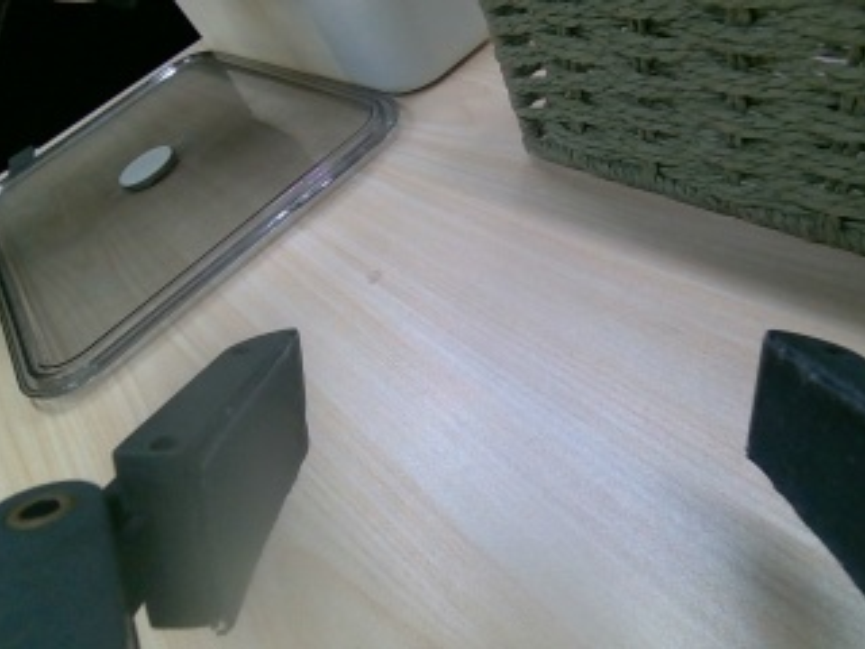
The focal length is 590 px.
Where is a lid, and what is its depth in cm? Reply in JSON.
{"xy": [152, 198], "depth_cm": 32.3}
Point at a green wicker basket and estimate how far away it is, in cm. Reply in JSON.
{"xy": [839, 120], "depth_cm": 13.2}
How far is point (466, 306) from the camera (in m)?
0.19
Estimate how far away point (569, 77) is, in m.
0.19
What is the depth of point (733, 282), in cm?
16.1
